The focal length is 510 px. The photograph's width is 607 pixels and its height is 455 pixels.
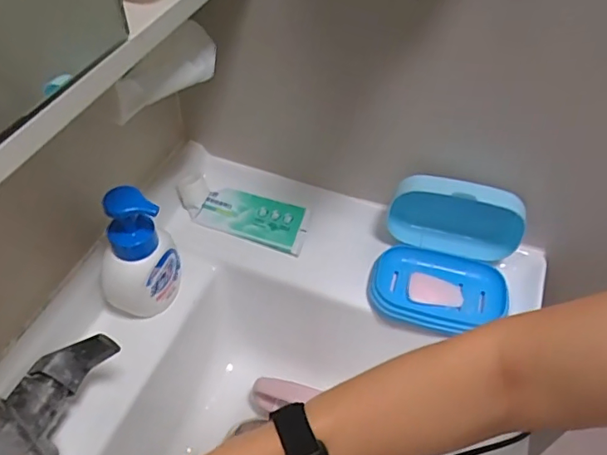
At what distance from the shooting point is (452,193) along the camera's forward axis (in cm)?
54.1

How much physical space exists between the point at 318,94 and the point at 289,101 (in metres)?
0.041

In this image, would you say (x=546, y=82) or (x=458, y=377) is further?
(x=546, y=82)

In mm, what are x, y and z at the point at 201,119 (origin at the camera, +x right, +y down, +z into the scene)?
(-133, -141, 667)

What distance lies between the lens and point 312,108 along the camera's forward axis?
61.6 cm

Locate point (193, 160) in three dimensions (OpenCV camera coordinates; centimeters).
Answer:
(-14.6, -8.9, 68.5)

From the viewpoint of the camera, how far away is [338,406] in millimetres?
349

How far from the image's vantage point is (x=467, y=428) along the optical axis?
320 mm

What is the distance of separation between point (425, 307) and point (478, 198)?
0.132 metres

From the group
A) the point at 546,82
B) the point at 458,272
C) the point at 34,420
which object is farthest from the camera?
the point at 458,272

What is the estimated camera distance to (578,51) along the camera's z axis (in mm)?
470

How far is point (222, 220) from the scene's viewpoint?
0.650m

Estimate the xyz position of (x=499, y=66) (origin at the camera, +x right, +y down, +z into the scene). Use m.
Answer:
(0.188, -0.155, 0.493)

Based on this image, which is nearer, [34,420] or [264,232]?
[34,420]

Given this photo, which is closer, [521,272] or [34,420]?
[34,420]

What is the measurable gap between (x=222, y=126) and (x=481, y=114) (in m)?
0.320

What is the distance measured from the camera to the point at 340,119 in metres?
0.627

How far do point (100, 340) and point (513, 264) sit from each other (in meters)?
0.463

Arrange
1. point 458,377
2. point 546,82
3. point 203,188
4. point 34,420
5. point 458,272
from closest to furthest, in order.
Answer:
point 458,377
point 34,420
point 546,82
point 458,272
point 203,188

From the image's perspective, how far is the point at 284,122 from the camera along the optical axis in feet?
2.133

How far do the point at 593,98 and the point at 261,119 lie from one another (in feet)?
1.226

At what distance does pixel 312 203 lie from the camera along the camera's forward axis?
645 millimetres

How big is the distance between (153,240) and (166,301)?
0.300 feet
